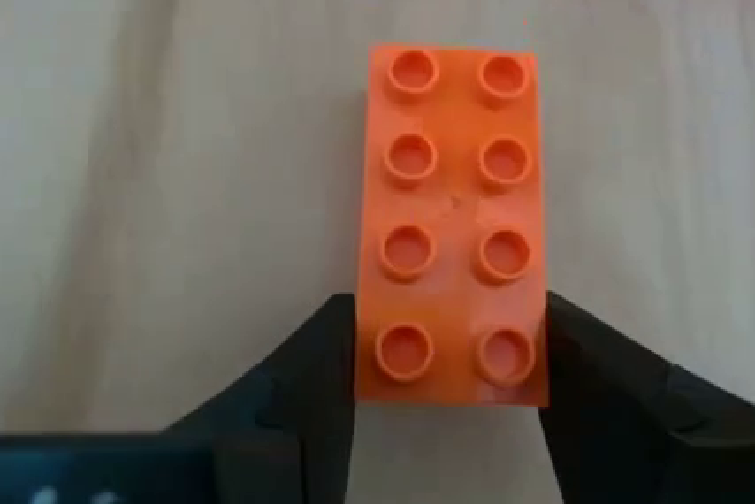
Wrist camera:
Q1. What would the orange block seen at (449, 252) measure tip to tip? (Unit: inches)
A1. 2.1

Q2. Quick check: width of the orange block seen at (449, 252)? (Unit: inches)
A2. 1.1

